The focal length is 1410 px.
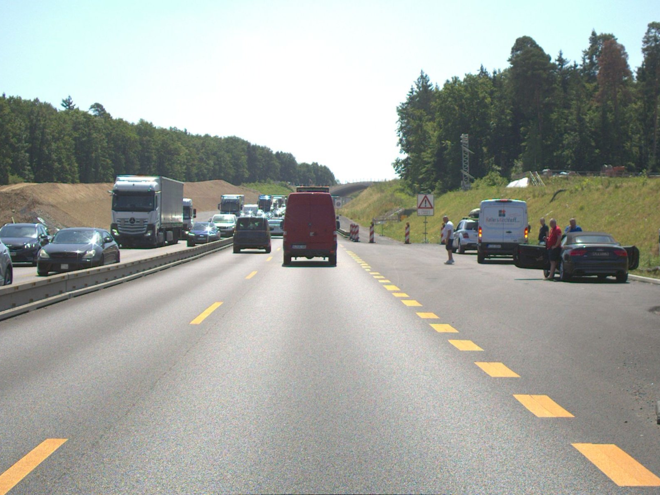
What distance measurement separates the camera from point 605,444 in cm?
1001

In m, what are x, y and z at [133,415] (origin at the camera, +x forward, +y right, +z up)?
(11.31, -1.57, -1.34)

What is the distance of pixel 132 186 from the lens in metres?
78.2

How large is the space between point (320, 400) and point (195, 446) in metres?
2.56

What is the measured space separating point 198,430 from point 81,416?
3.68 ft

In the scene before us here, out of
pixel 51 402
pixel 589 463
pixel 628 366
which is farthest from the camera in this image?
pixel 628 366

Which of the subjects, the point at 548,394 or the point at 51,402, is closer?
the point at 51,402

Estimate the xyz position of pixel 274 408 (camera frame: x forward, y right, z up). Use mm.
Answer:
(11686, -461, -1325)

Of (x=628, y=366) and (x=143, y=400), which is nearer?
(x=143, y=400)

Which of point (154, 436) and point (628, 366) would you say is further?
point (628, 366)

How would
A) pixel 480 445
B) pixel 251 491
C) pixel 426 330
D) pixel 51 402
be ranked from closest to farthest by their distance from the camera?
pixel 251 491
pixel 480 445
pixel 51 402
pixel 426 330

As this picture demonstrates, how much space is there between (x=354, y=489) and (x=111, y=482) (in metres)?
1.46

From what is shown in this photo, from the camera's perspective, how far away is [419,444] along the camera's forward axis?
9.94 metres

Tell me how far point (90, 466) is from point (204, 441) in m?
1.22

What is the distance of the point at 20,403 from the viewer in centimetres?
1197

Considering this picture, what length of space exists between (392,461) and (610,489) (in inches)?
62.9

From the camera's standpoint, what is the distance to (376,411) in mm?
11732

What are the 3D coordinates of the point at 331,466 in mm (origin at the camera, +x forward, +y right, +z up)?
(8953, 9, -1377)

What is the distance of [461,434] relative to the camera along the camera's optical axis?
10424mm

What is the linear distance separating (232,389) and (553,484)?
5189 mm

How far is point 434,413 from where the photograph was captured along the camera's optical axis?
11.6 metres

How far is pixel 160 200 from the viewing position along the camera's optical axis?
7940 centimetres

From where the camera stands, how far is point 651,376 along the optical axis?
14.7m
